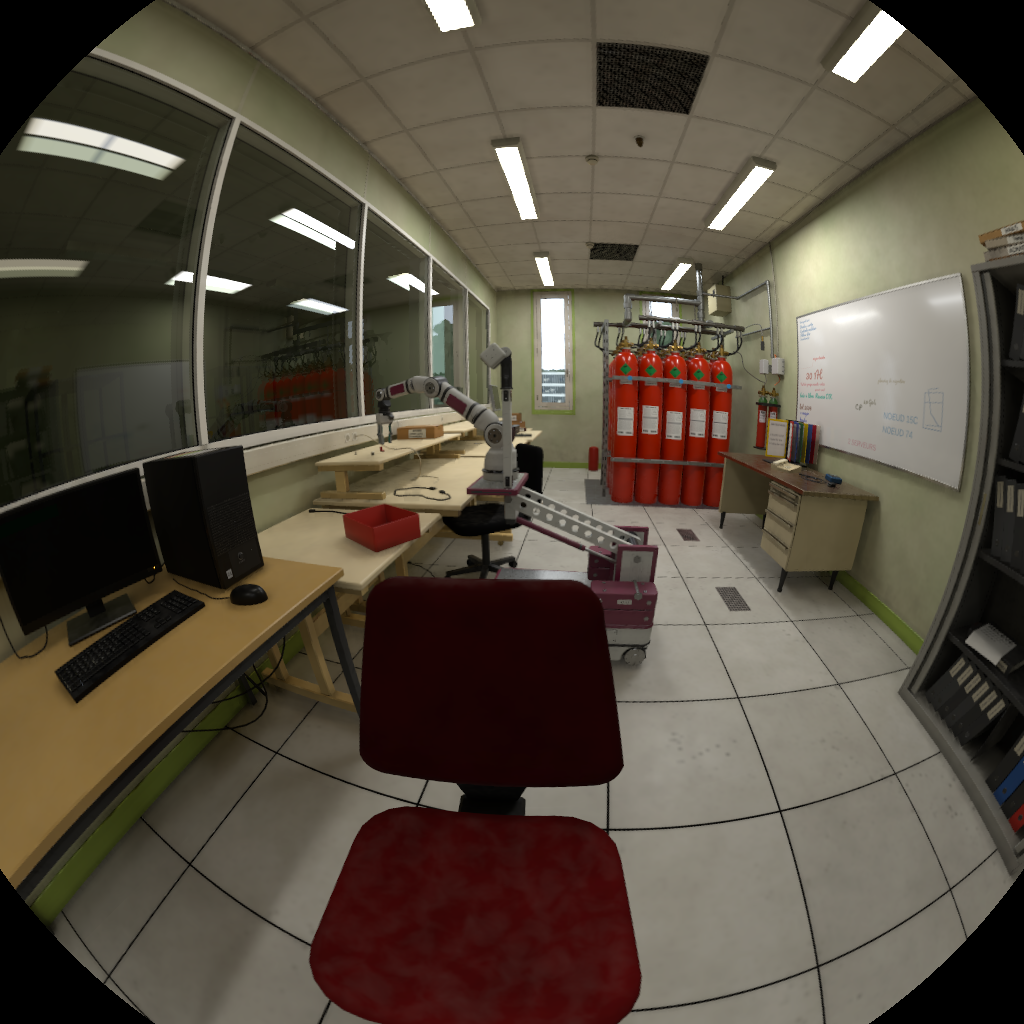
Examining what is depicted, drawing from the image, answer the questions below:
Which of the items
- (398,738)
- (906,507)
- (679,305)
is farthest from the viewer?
(679,305)

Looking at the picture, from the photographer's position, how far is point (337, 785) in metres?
0.948

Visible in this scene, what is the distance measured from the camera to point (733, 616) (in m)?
1.895

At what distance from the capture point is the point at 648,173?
196.2 centimetres

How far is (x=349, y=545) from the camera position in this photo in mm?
1273

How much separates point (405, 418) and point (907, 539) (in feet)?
12.182

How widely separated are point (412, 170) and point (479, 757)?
11.321 ft

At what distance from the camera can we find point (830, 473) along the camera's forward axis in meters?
2.284

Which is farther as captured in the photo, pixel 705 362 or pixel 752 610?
pixel 705 362

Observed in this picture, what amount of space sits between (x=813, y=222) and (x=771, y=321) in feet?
4.106

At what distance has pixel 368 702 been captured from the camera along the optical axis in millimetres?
538

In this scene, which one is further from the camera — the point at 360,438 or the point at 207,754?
the point at 360,438

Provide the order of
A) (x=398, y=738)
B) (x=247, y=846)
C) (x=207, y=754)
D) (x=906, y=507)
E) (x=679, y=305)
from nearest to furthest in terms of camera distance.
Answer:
(x=398, y=738), (x=247, y=846), (x=207, y=754), (x=906, y=507), (x=679, y=305)

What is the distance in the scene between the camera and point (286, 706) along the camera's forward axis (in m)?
1.270

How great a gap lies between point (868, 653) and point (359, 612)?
2.986m

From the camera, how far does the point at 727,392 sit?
11.818 ft

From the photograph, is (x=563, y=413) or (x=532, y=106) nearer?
(x=532, y=106)

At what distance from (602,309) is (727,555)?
15.116 ft

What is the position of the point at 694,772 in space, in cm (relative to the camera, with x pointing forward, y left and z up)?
(98.1, -63.5, -90.6)

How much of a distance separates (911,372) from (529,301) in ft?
18.272

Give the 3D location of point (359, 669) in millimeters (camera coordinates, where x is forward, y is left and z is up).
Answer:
(1570, 720, -743)

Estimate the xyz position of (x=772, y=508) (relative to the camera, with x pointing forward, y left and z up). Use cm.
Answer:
(221.5, -183.6, 2.5)

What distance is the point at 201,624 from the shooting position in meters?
0.629
